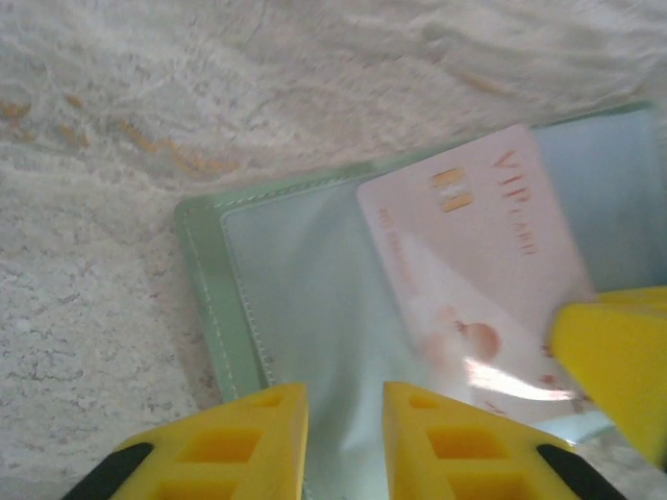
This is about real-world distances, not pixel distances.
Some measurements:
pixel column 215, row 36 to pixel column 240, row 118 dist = 2.5 centimetres
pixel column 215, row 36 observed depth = 11.7 centimetres
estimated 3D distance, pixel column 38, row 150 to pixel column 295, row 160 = 6.8 centimetres
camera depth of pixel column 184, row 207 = 11.3 centimetres
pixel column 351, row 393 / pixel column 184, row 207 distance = 7.1 centimetres
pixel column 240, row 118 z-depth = 11.7 centimetres
